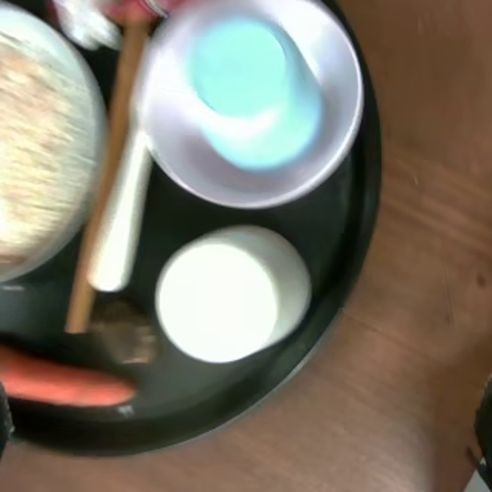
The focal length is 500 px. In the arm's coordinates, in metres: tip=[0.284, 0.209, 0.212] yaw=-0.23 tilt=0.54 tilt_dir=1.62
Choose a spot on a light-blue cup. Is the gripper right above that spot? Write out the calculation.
Light-blue cup: pixel (254, 83)
Going straight down, the gripper lands at: (295, 308)
Offset right in the image ≈ -0.016 m
Offset up in the image ≈ 0.106 m
Image right, in the arm's axes = (cos(yaw), sin(yaw)) = (cos(-0.23), sin(-0.23)) = (0.974, -0.228)
Image up, in the arm's axes = (-sin(yaw), cos(yaw)) = (0.228, 0.974)
Move = offset right × image right + offset up × image up = -0.016 × (0.974, -0.228) + 0.106 × (0.228, 0.974) = (0.009, 0.107) m
Target = tip + move = (0.284, 0.209) + (0.009, 0.107) = (0.293, 0.316) m
Length of the move = √(0.009² + 0.107²) = 0.107 m
Lined up (within 0.02 m)? 0.107 ≥ 0.02, so no
